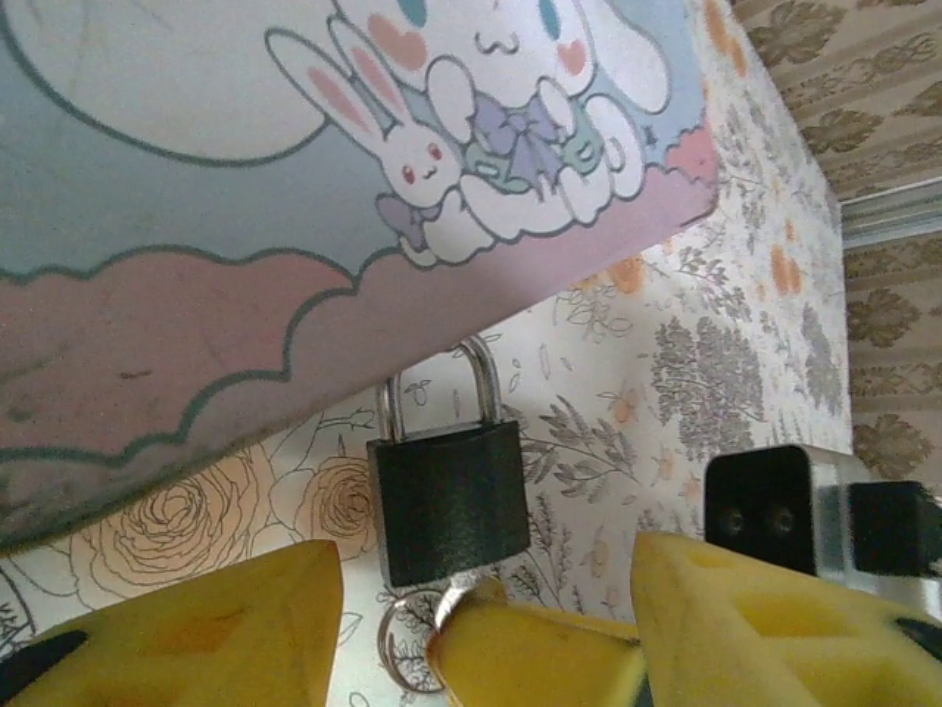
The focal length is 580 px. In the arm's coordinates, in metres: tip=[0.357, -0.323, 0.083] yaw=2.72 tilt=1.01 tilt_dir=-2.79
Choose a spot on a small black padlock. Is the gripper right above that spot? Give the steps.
Small black padlock: at (449, 507)
Going straight down, the gripper lands at: (400, 551)
Gap right in the picture ≈ 0.007 m
Gap up in the picture ≈ 0.007 m
Picture right, in the arm's axes = (cos(yaw), sin(yaw)) = (cos(2.72), sin(2.72)) = (-0.912, 0.409)
Picture up, in the arm's axes = (-sin(yaw), cos(yaw)) = (-0.409, -0.912)
Move = gap right × picture right + gap up × picture up = 0.007 × (-0.912, 0.409) + 0.007 × (-0.409, -0.912) = (-0.009, -0.004) m
Goal = tip + move = (0.357, -0.323) + (-0.009, -0.004) = (0.348, -0.327) m
Length of the move = √((-0.009)² + (-0.004)²) = 0.010 m
Lined up (within 0.02 m)? 0.010 < 0.02, so yes
